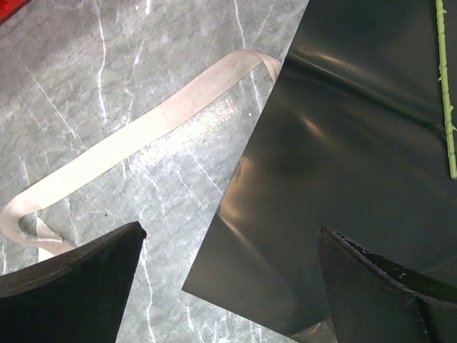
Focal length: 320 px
- Camera-to-cream ribbon strip at (228,71) range?
- 28.3 cm
- Tell me if the tool tip is pointed at the cream ribbon strip at (228,71) with no more than 1 cm of miss.
- Nope
